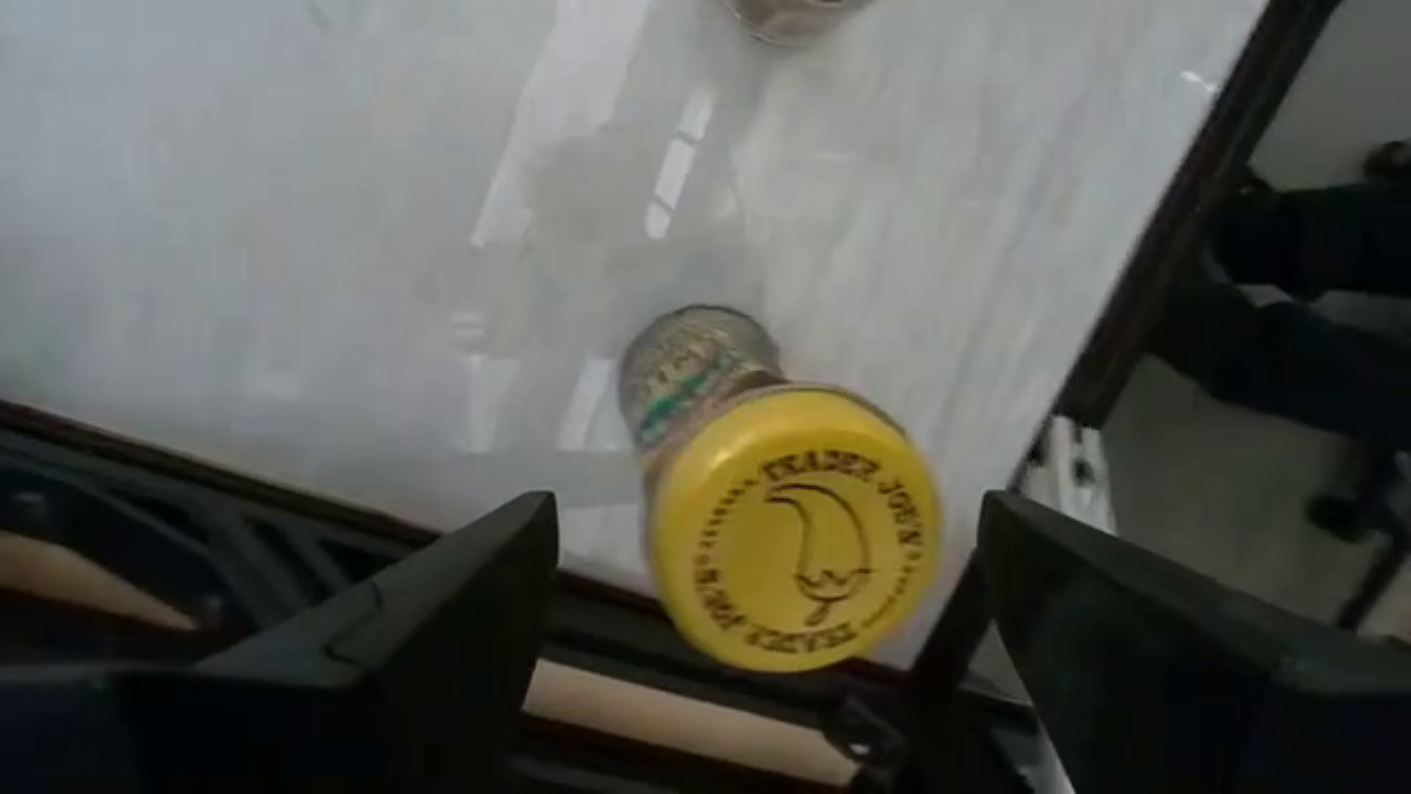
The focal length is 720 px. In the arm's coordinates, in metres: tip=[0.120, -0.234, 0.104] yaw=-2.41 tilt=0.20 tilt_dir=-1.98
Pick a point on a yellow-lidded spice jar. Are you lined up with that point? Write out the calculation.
Yellow-lidded spice jar: at (770, 497)
Where the gripper would land: (766, 511)
Error right in the picture ≈ 0.001 m
Error up in the picture ≈ 0.003 m
Picture right, in the arm's axes = (cos(yaw), sin(yaw)) = (cos(-2.41), sin(-2.41)) = (-0.744, -0.668)
Picture up, in the arm's axes = (-sin(yaw), cos(yaw)) = (0.668, -0.744)
Move = error right · picture right + error up · picture up = 0.001 · (-0.744, -0.668) + 0.003 · (0.668, -0.744) = (0.001, -0.003) m
Goal = tip + move = (0.120, -0.234) + (0.001, -0.003) = (0.121, -0.237) m
Distance to move = √(0.001² + (-0.003)²) = 0.003 m
Lined up (within 0.02 m)? 0.003 < 0.02, so yes
